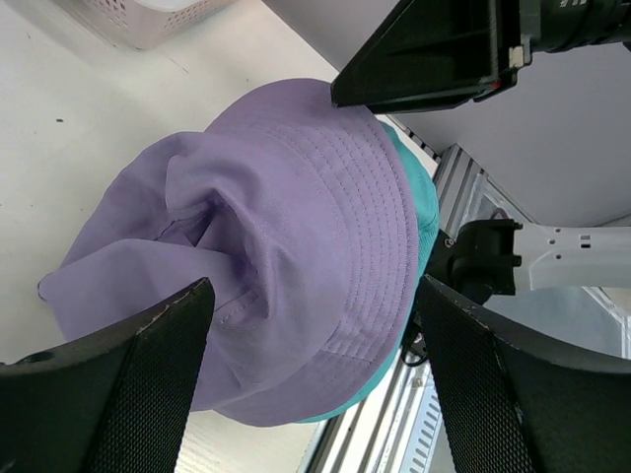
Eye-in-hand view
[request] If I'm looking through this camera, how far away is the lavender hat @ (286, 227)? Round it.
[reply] Around 18 centimetres.
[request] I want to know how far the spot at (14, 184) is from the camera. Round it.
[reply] Its depth is about 35 centimetres.
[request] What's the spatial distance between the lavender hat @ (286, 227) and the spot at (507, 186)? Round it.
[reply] About 67 centimetres.
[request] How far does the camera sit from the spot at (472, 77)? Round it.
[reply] It's about 19 centimetres away.
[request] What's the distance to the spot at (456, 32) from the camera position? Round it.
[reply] It's roughly 19 centimetres from the lens.
